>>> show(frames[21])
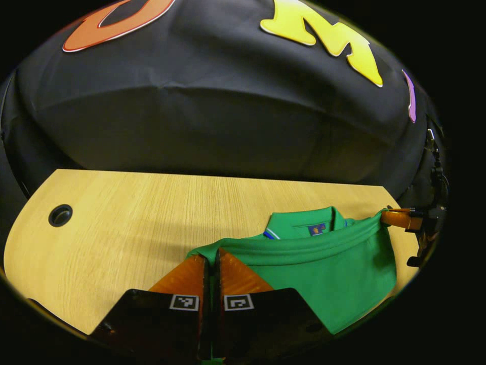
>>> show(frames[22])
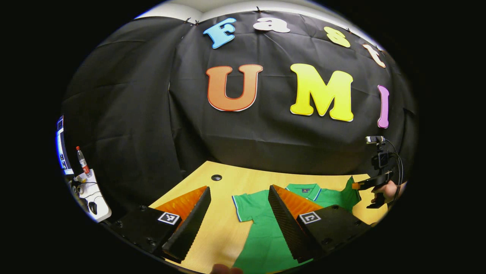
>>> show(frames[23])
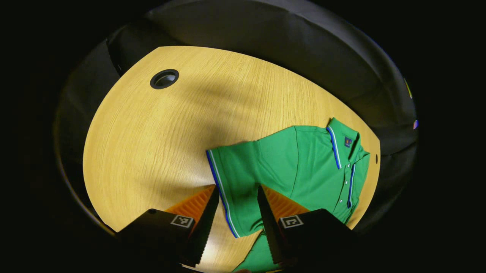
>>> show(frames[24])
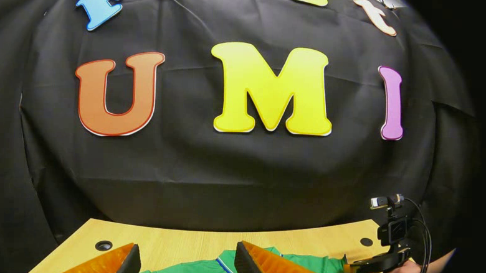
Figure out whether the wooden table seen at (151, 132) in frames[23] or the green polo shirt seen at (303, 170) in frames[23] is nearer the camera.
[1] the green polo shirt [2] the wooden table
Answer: 2
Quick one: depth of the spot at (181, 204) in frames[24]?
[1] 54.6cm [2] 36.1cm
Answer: 1
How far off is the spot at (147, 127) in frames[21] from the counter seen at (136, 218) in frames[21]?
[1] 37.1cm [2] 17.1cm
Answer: 2
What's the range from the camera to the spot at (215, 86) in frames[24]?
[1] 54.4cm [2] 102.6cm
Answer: 1
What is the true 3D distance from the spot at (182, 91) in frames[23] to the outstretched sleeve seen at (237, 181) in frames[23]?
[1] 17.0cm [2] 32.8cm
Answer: 1
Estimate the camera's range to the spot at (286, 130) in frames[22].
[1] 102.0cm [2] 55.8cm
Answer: 2
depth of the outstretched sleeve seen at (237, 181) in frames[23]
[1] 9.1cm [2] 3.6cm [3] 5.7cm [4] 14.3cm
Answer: 4
